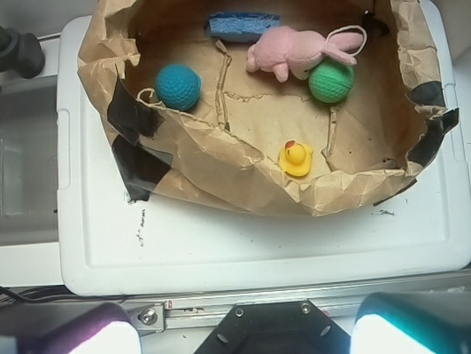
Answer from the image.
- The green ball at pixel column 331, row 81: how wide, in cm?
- About 4.0 centimeters across.
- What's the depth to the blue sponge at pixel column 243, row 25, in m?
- It's 0.269 meters away.
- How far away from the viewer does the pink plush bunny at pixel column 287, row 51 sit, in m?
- It's roughly 0.251 meters from the lens.
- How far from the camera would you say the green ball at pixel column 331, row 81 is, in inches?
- Around 9.9 inches.
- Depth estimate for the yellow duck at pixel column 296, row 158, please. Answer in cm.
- Approximately 26.7 centimeters.
